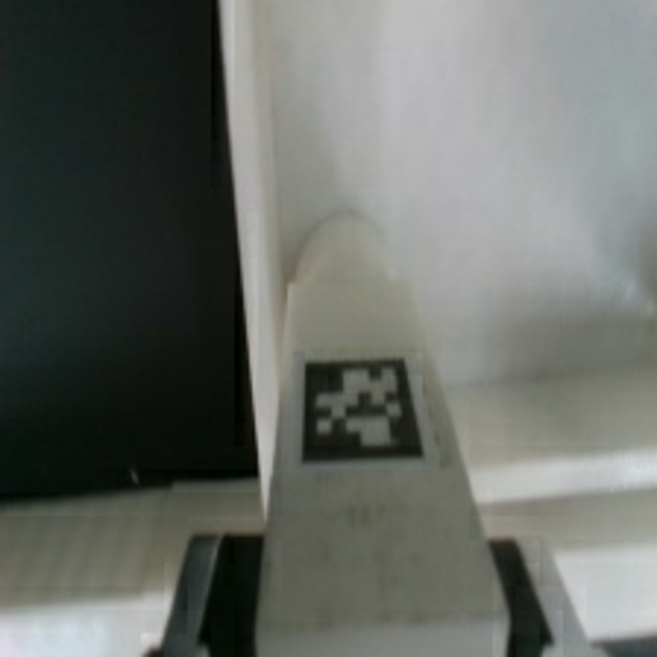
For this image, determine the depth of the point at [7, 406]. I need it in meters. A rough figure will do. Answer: 0.16m
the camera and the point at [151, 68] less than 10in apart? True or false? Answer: true
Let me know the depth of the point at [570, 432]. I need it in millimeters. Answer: 139mm
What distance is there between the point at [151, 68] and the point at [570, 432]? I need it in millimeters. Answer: 135mm
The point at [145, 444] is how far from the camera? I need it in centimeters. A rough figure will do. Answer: 16cm
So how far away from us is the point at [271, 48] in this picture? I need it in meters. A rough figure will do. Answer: 0.13m
